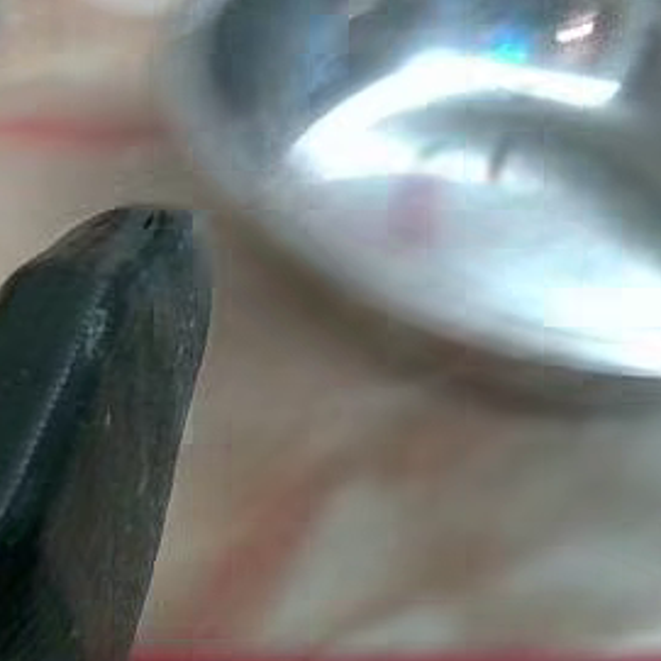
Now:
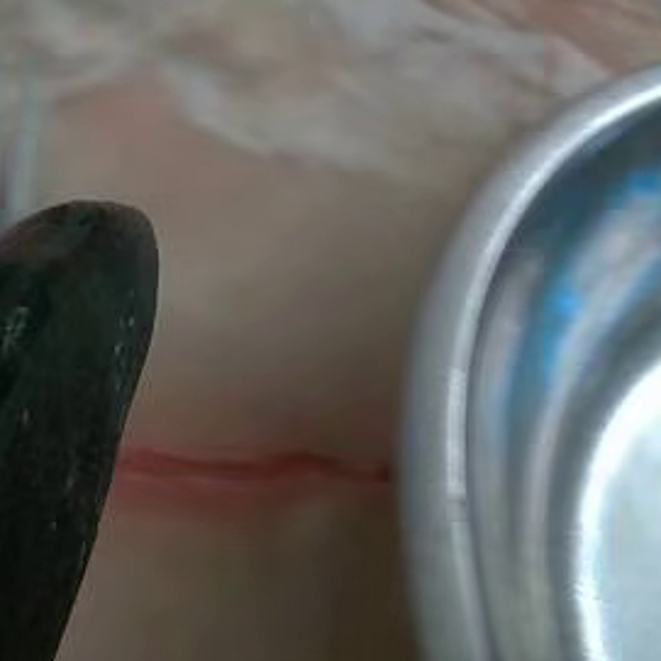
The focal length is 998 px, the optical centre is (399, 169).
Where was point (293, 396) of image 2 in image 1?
[139, 103]
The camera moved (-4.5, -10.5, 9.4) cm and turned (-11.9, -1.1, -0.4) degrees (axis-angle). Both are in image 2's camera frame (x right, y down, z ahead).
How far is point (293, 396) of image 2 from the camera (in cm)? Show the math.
Same point in image 1: (139, 103)
Lens distortion: small
Corrected for the turn = (139, 103) rotated by (11.9, 1.1, 0.4) degrees = (152, -112)
Disparity in y = -112 - 396 = -508 px
Pixels from centre = -112 - 169 = -281 px
Depth = (focal length * move down - pixels from centre * move ahead) / disparity = (998 * (-10.5) - (-281) * 9.4) / (-508) = (-10479 - (-2641.4)) / (-508) = -7837.6 / (-508) = 15.4 cm
